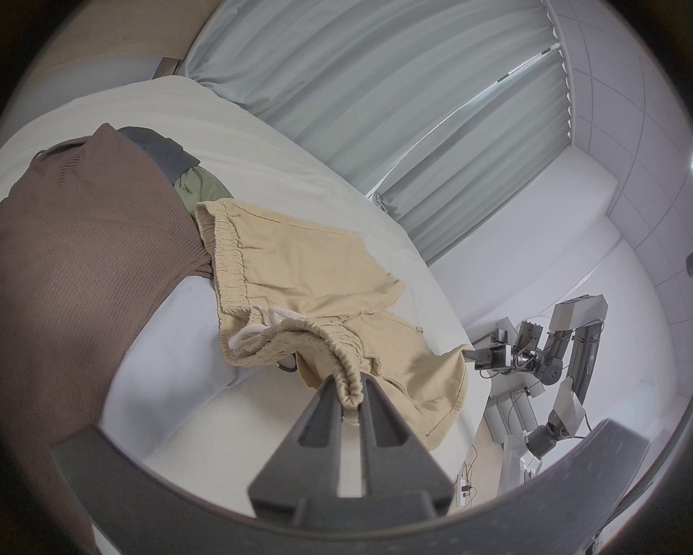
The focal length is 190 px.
Is the spot at pixel (289, 396) more distant from the camera than 10 cm? (Y/N)
Answer:
Y
Find which of the spot at pixel (338, 146) and the spot at pixel (330, 268) lies farther from the camera.
Answer:
the spot at pixel (338, 146)
Let me know whether the spot at pixel (220, 211) is farther from the camera than 40 cm. (Y/N)
Answer:
N
